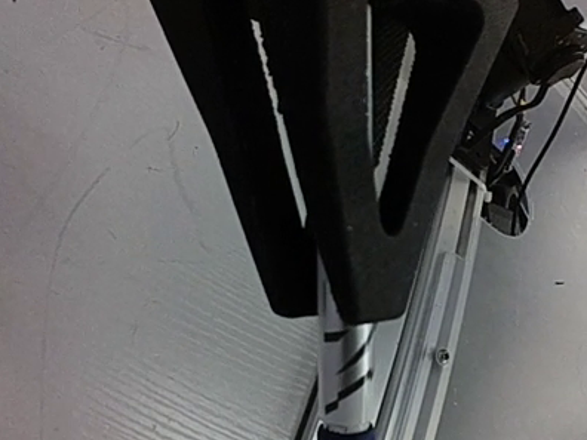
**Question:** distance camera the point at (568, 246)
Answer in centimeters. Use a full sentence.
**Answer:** In this image, the depth of the point at (568, 246) is roughly 47.4 cm.

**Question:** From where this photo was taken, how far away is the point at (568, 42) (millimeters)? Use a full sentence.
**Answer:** The point at (568, 42) is at a depth of 347 mm.

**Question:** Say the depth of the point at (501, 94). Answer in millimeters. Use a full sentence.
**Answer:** The range from the camera to the point at (501, 94) is 431 mm.

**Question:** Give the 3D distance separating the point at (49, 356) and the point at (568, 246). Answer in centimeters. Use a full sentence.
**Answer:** The real-world distance between the point at (49, 356) and the point at (568, 246) is approximately 48.0 cm.

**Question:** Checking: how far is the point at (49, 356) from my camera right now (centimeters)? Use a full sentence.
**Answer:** Relative to the camera, the point at (49, 356) sits at a depth of 22.7 cm.

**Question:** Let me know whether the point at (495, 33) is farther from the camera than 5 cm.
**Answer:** yes

